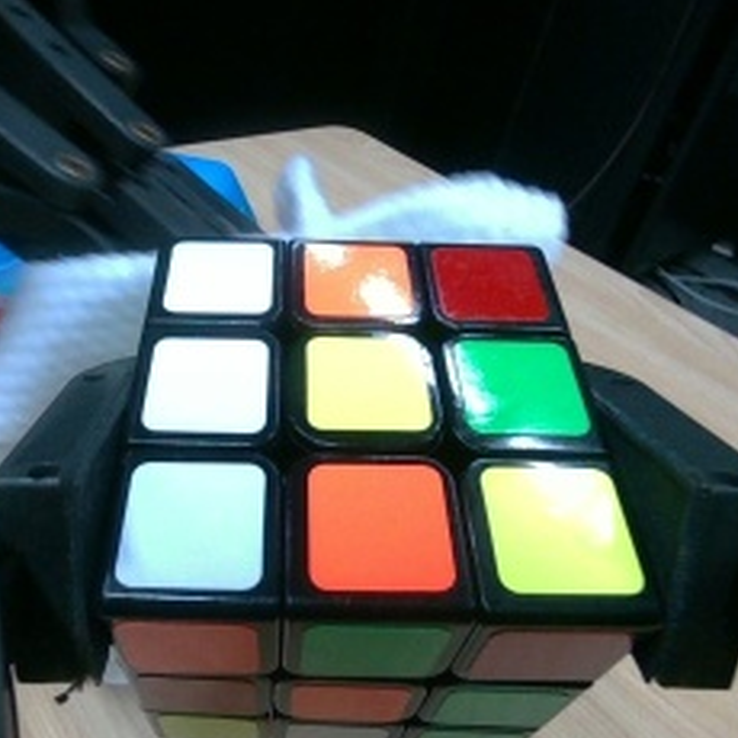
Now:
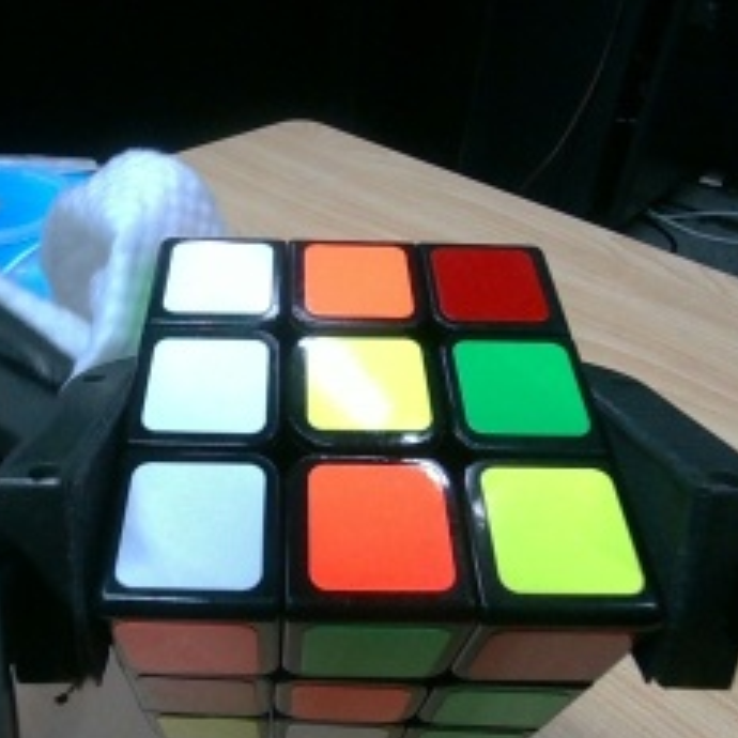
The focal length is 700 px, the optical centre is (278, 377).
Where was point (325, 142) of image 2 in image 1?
[368, 153]
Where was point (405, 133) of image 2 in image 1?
[435, 155]
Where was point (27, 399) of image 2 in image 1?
hidden
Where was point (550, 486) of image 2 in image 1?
moved
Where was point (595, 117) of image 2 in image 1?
[623, 169]
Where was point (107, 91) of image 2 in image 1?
[152, 67]
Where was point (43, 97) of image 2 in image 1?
hidden
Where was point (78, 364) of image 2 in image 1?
hidden
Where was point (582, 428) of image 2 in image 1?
on the gripper
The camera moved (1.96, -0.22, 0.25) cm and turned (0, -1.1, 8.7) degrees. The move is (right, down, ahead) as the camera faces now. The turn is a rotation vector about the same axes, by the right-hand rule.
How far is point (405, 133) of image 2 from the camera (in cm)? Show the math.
In image 1: (435, 155)
Lens distortion: small
Without the rotation = (435, 155) rotated by (0, 1.1, -8.7) degrees = (414, 132)
Disparity in x = 414 - 405 = 9 px, too small to triangulate
Estimated depth ≈ 160.6 cm
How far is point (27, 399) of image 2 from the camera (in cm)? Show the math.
In image 1: hidden, so can't triangulate
Estimated depth ≈ 10.3 cm
